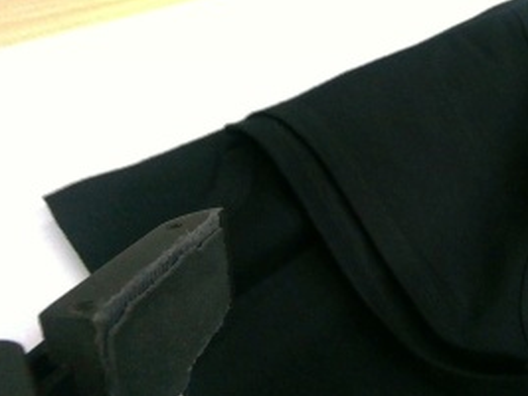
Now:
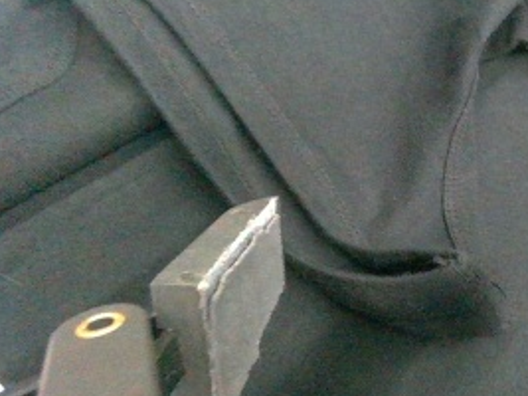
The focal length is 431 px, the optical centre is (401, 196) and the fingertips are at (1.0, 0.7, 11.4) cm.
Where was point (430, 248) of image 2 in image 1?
[511, 350]
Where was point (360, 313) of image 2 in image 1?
out of view
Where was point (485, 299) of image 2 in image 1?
out of view
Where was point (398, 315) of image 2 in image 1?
out of view
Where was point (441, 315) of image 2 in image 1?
out of view
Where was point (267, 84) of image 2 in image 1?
[388, 206]
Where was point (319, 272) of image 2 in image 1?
[433, 365]
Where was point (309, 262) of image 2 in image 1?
[423, 356]
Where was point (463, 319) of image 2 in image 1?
out of view
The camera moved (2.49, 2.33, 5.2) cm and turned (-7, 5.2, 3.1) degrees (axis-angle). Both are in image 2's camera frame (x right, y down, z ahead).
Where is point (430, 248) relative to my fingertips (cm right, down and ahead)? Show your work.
Match in image 1: (511, 350)
Lens distortion: small
With the camera's turn undone = (511, 350) rotated by (7, -5.2, -3.1) degrees = (473, 286)
Parallax in x = 473 - 430 = 43 px
Pixels from centre = 473 - 401 = 72 px
Depth = (focal length · move right - pixels from centre · move ahead) / parallax = (431 · 2.49 - 72 · 5.2) / 43 = (1073.19 - 374.4) / 43 = 698.79 / 43 = 16.3 cm
Right of the camera = (x - centre x) · depth / focal length = (430 - 401) · 16.3 / 431 = 1.1 cm
Down from the camera = (y - centre y) · depth / focal length = (248 - 196) · 16.3 / 431 = 2.0 cm
From the fingertips = (right, down, depth) - fingertips = (1.1, 2.0, 16.3) - (1.0, 0.7, 11.4) = (0.1, 1.3, 4.9) cm
Is that point where the fingertips would close? no
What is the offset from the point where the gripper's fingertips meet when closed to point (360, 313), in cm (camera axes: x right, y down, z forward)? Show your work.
Match in image 1: out of view, so can't triangulate
Depth ≈ 13.8 cm
Right of the camera = (x - centre x) · depth / focal length = (360 - 401) · 13.8 / 431 = -1.3 cm
Down from the camera = (y - centre y) · depth / focal length = (313 - 196) · 13.8 / 431 = 3.7 cm
From the fingertips = (right, down, depth) - fingertips = (-1.3, 3.7, 13.8) - (1.0, 0.7, 11.4) = (-2.3, 3.0, 2.4) cm
Is that point where the fingertips would close? no
